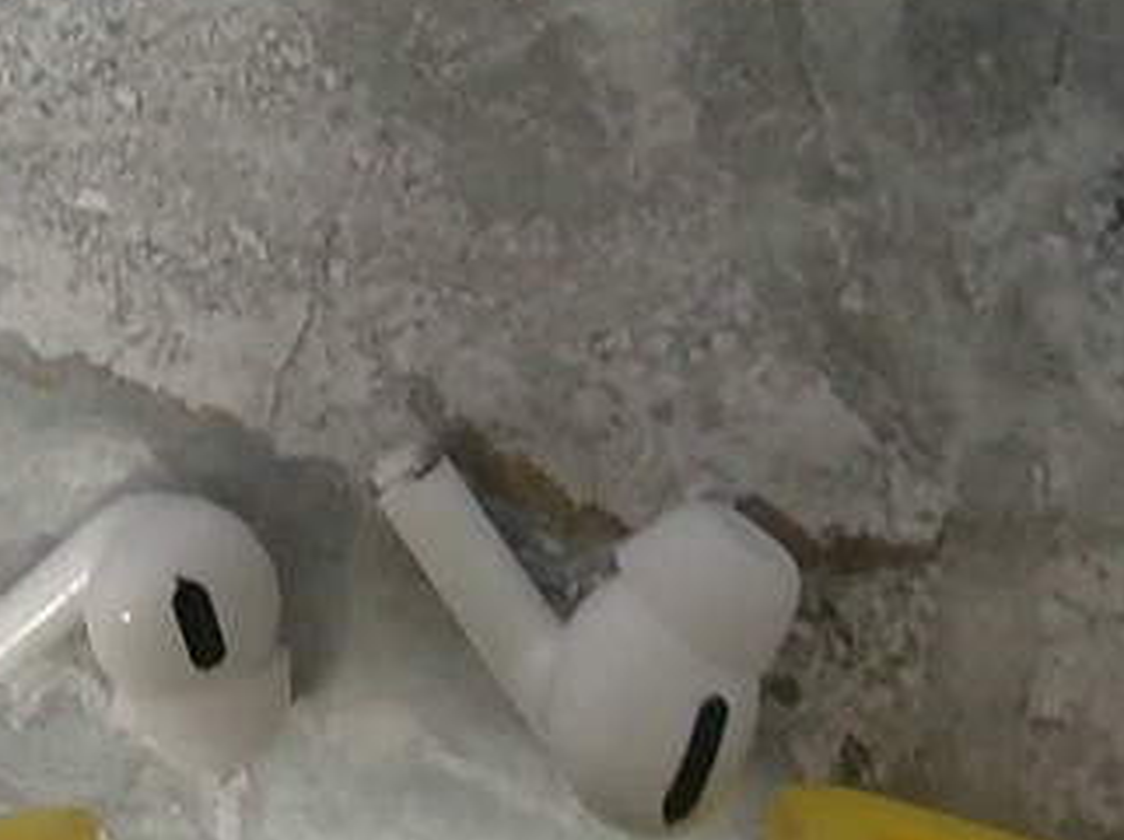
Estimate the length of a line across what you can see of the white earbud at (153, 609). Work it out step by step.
Real span ≈ 1.6 cm
Opposite edges: (119, 688), (201, 503)
Span in the image = √((201 − 119)² + (688 − 503)²) = 202 px
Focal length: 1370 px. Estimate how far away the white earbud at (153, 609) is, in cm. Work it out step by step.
Depth = focal length × real span / span in the image = 1370 × 1.6 / 202 = 10.9 cm
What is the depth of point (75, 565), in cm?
11.5
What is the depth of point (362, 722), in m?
0.11
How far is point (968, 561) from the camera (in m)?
0.09
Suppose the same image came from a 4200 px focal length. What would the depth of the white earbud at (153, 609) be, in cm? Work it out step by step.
Depth = focal length × real span / span in the image = 4200 × 1.6 / 202 = 33.3 cm
